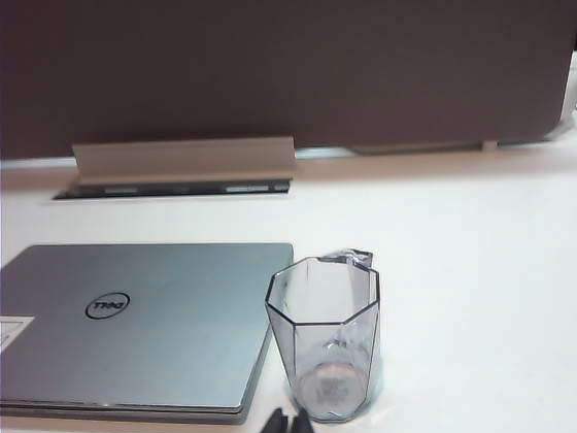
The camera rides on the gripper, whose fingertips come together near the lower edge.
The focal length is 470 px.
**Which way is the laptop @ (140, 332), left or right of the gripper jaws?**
left

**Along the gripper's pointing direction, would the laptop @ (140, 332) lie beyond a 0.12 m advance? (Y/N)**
Y

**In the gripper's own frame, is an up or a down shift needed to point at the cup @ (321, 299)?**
down

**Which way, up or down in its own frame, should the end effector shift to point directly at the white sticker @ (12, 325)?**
down

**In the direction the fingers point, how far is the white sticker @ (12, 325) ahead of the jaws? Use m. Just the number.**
0.265

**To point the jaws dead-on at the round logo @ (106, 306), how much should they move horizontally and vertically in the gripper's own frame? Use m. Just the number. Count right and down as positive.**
(-0.217, 0.204)

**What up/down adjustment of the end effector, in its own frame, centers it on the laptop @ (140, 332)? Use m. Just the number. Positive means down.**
0.202

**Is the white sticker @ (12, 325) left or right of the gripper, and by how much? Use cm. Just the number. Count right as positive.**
-29.6

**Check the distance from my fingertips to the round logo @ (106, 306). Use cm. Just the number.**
41.5

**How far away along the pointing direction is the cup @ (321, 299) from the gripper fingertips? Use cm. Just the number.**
23.3

